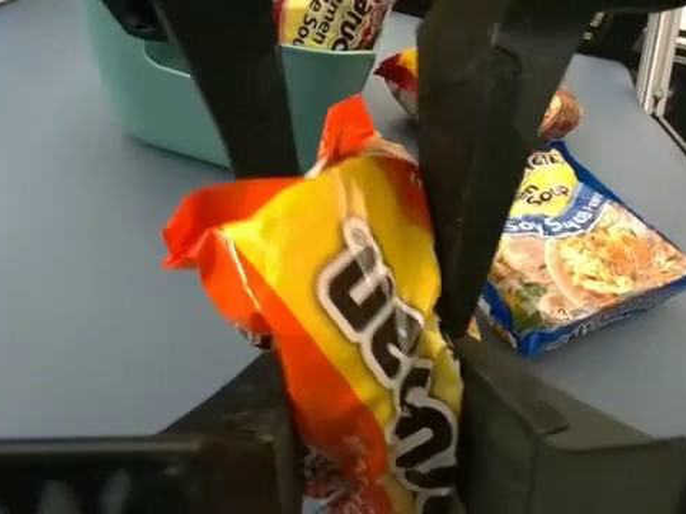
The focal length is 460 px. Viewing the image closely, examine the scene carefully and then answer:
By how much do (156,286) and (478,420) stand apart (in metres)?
0.147

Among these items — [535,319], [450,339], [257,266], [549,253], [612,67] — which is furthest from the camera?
[612,67]

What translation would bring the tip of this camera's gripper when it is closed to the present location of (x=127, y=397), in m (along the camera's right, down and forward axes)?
(-0.079, 0.027, 0.042)

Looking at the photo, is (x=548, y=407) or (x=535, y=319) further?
(x=535, y=319)

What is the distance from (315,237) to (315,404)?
0.026 m

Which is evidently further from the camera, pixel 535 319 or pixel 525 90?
pixel 535 319

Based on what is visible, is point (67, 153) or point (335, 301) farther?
point (67, 153)

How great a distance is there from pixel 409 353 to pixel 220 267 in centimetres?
3.3

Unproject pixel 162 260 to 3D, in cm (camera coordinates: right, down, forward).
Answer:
(-7.7, 0.2, 19.4)

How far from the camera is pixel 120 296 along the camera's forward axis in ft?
0.583

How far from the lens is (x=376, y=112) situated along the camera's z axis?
32.0 centimetres

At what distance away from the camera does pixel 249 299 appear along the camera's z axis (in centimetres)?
6.5

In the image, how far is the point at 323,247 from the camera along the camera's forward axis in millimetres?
69

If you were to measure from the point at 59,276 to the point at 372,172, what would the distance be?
0.153 metres

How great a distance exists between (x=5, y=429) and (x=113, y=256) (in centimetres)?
7.5

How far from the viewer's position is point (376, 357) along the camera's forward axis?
0.071 m

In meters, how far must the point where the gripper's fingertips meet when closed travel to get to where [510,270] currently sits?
0.107

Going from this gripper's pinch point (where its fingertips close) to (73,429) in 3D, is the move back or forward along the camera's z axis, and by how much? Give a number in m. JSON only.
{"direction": "forward", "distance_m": 0.031}

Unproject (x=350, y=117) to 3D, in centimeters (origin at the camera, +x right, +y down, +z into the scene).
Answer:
(0.2, -2.9, 9.6)

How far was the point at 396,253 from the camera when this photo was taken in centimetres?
7.9

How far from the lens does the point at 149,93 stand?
0.210 metres

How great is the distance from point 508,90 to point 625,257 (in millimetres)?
178

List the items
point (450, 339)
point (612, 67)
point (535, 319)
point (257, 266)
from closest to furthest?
point (257, 266), point (450, 339), point (535, 319), point (612, 67)

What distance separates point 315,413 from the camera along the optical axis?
0.072m

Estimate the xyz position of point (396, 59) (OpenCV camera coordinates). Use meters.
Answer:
(0.034, -0.126, 0.295)

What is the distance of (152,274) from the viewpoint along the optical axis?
0.188 m

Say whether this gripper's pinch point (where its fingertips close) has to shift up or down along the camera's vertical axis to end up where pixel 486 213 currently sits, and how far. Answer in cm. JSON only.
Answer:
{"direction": "up", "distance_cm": 2.8}
